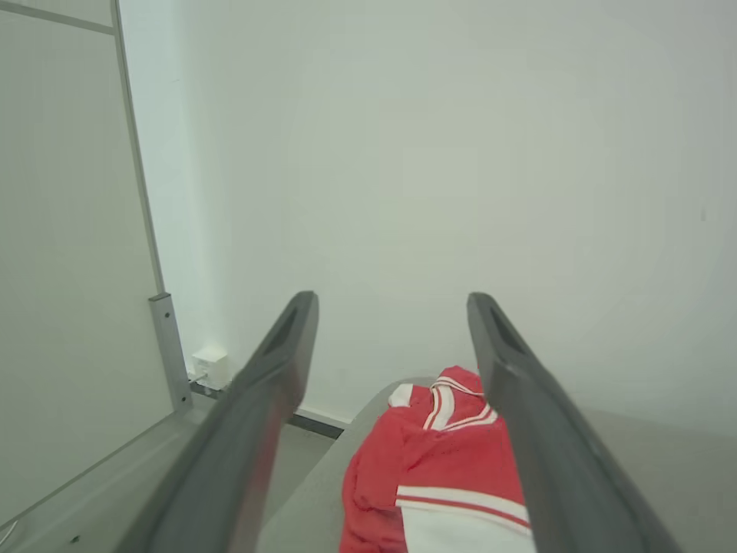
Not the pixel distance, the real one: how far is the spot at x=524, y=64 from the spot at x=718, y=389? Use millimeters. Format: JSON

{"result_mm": 599}

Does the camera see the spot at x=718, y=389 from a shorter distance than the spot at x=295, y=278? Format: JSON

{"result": true}

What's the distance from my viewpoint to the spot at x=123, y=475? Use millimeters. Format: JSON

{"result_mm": 807}

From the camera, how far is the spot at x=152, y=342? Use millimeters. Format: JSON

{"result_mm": 831}

